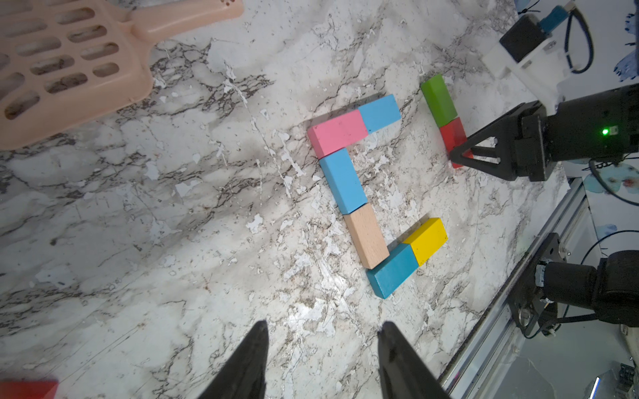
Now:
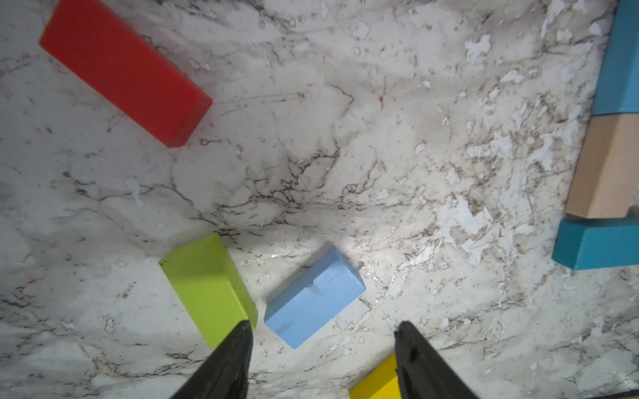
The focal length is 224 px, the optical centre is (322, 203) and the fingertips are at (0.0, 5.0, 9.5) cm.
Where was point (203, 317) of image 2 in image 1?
out of view
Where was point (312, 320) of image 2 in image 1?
out of view
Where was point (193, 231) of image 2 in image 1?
out of view
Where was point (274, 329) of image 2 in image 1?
out of view
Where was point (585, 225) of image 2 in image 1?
[372, 273]
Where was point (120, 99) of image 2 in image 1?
out of view
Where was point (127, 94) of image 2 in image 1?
out of view
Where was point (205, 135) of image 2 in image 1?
out of view
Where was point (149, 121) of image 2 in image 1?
out of view
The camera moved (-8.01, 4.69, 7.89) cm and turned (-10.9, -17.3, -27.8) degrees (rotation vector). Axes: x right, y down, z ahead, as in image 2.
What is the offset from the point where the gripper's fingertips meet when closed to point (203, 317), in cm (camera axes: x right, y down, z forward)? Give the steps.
Same point in image 1: out of view, so can't triangulate
Estimated depth: about 13.2 cm
Right of the camera: about -7.0 cm
Down from the camera: about 6.3 cm
From the fingertips = (right, down, depth) - fingertips = (-7.0, 6.3, 13.2) - (0.0, 5.0, 9.5) = (-7.0, 1.3, 3.7) cm
If I closed now, would that point be between the fingertips? no
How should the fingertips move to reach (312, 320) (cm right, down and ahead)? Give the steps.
Same point in image 1: out of view, so can't triangulate
Estimated depth: about 13.9 cm
Right of the camera: about -0.6 cm
Down from the camera: about 6.8 cm
From the fingertips = (right, down, depth) - fingertips = (-0.6, 6.8, 13.9) - (0.0, 5.0, 9.5) = (-0.6, 1.8, 4.4) cm
If I closed now, would that point be between the fingertips? no
